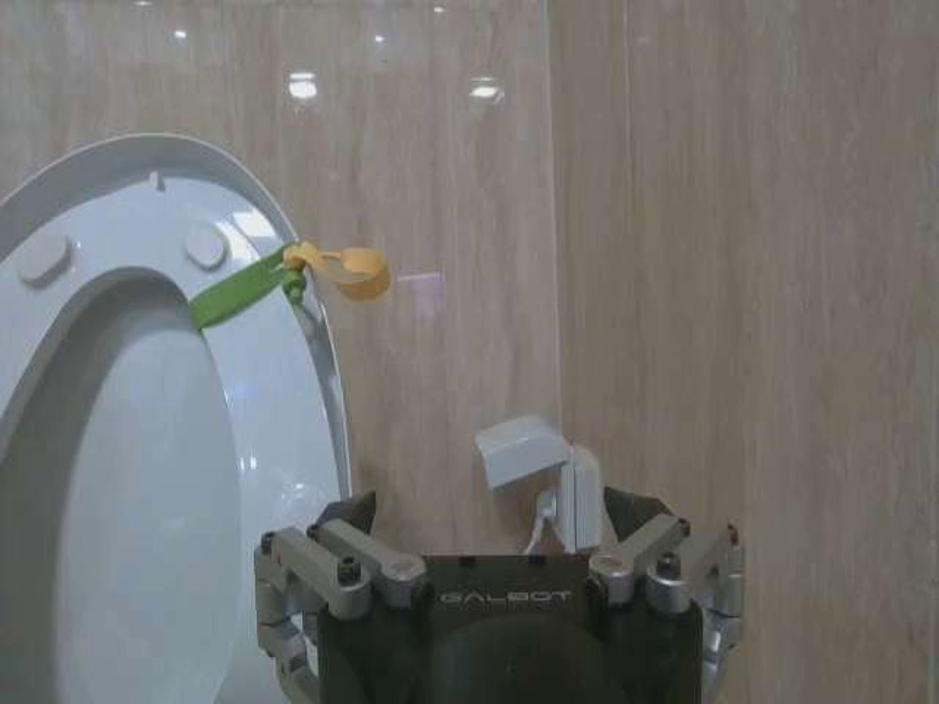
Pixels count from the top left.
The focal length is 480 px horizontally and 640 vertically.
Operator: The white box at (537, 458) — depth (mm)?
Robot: 659 mm
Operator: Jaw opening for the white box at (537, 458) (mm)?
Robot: 80 mm
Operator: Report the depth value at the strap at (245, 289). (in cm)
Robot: 43 cm
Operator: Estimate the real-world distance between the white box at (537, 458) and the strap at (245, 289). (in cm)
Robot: 40 cm
